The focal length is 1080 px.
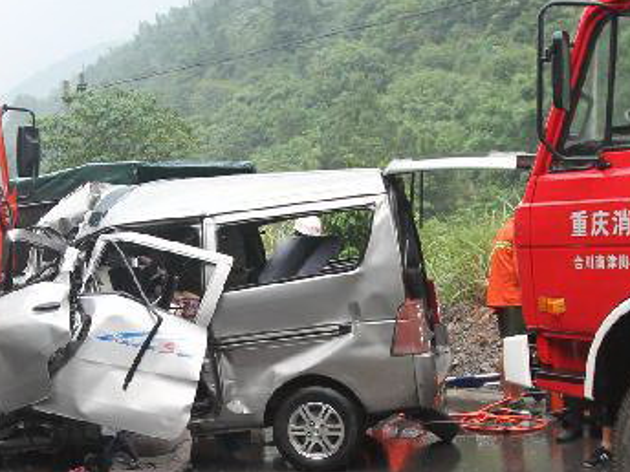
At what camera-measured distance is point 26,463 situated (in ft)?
23.7

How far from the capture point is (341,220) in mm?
8323

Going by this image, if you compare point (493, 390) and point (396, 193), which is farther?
point (493, 390)

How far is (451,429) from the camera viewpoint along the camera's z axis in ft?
25.4

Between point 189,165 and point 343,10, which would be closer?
point 189,165

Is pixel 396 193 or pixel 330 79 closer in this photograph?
pixel 396 193

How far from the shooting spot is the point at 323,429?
694cm

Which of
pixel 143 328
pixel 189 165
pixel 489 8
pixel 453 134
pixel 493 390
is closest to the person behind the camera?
pixel 143 328

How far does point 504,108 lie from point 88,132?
13.0m

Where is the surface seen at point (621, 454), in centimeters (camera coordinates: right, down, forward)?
(135, 97, 493)

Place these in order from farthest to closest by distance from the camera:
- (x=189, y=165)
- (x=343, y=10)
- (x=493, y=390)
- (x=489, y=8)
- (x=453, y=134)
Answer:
(x=343, y=10) → (x=489, y=8) → (x=453, y=134) → (x=189, y=165) → (x=493, y=390)

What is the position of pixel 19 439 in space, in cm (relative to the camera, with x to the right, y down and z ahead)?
(-212, 146, 752)

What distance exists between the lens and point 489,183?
1981 centimetres

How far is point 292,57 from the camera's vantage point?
65751mm

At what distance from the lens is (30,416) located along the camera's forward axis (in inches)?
273

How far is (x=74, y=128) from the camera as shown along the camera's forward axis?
3390 cm

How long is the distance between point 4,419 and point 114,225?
60.6 inches

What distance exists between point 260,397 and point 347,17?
59.9 meters

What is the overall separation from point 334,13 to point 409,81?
2517 cm

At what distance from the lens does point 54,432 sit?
7.13m

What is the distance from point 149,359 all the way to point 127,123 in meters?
27.5

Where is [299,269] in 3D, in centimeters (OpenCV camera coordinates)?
(-11, 23, 730)

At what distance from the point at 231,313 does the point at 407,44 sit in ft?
154
